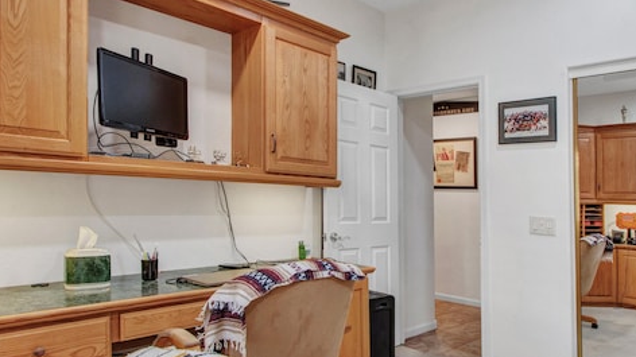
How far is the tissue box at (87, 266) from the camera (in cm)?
203.5
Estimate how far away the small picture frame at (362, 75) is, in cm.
392.1
